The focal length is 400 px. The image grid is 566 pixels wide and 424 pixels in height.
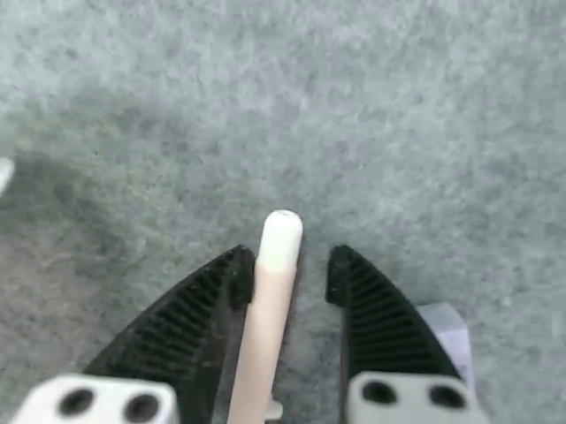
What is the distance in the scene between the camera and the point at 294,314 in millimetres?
127

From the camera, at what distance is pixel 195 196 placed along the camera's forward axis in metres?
0.113

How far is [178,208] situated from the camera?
11.4cm

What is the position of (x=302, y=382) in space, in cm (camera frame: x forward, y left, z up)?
(13.5, -0.4, -5.8)

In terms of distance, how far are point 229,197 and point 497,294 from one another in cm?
8.6

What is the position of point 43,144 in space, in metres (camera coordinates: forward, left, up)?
(0.110, 0.068, 0.019)

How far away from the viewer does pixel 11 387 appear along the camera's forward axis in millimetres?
134

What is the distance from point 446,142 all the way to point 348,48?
0.036 m

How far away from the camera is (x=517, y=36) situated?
100 mm

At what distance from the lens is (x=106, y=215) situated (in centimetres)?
11.7

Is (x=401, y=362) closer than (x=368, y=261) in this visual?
Yes

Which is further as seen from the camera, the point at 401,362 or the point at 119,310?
the point at 119,310

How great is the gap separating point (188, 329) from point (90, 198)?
5.1 cm

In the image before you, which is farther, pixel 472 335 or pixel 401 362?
pixel 472 335

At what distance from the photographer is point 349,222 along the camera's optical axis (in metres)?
0.115

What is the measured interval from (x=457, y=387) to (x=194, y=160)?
0.270 feet

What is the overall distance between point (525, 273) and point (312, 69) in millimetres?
86

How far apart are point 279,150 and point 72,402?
0.073 m

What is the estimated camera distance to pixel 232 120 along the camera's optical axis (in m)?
0.107

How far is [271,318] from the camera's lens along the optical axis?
0.124 m

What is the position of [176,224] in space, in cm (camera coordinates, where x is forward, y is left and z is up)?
(11.6, 3.3, -0.4)
